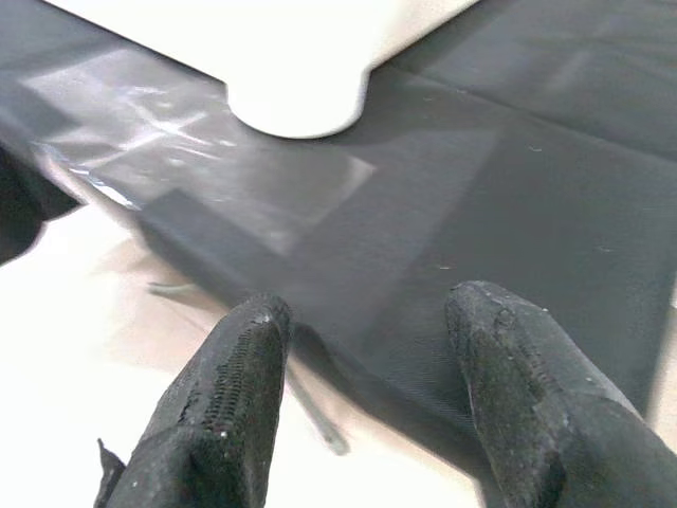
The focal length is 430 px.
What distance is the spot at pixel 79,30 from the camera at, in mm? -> 271 millimeters.
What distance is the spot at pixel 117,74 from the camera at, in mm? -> 236 millimeters.
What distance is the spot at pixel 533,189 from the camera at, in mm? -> 174 millimeters.
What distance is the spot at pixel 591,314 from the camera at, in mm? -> 126 millimeters.
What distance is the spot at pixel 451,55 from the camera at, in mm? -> 252 millimeters.
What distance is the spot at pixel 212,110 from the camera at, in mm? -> 217 millimeters.
